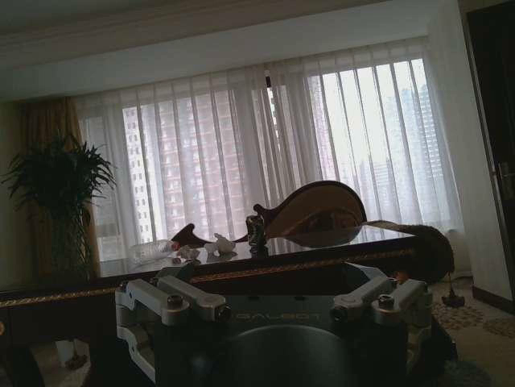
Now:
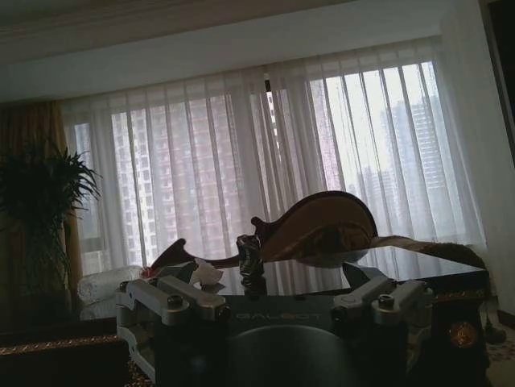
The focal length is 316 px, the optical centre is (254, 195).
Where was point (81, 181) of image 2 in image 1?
[99, 171]
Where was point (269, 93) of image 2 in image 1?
[269, 89]
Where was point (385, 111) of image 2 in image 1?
[377, 106]
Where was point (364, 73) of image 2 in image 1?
[358, 70]
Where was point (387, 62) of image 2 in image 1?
[380, 60]
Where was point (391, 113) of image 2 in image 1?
[383, 108]
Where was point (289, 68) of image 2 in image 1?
[288, 65]
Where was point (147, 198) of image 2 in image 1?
[157, 187]
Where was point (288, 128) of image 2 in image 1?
[287, 122]
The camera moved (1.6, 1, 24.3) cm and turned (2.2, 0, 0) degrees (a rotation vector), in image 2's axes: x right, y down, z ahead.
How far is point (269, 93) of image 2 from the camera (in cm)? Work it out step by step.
Same point in image 1: (269, 89)
Lens distortion: small
Without the rotation = (269, 89) rotated by (-2.2, 0, 0) degrees = (269, 102)
Parallax in y = 102 − 93 = 9 px, too small to triangulate
Depth by eye ≈ 286.0 cm
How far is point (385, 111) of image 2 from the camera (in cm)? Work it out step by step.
Same point in image 1: (377, 106)
Lens distortion: small
Without the rotation = (377, 106) rotated by (-2.2, 0, 0) degrees = (376, 119)
Parallax in x = 376 − 385 = -9 px, too small to triangulate
Depth by eye ≈ 273.6 cm
